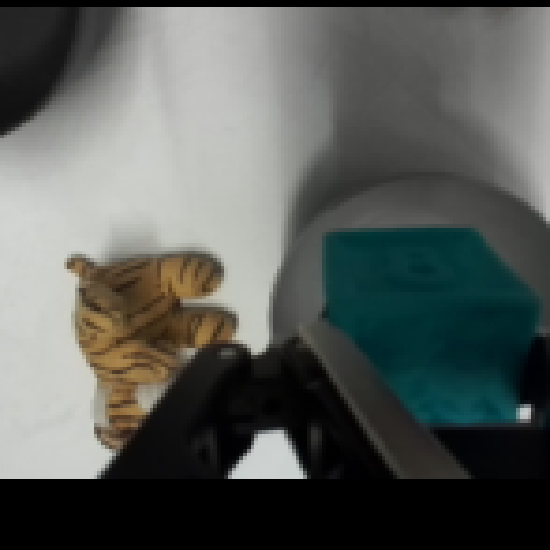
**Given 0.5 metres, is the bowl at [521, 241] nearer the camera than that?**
yes

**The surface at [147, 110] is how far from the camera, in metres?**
0.283 metres

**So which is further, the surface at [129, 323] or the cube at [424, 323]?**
the surface at [129, 323]

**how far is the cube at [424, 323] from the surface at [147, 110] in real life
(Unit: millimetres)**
235 millimetres

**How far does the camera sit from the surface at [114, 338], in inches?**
11.5 inches

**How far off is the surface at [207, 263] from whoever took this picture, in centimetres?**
30.8 centimetres

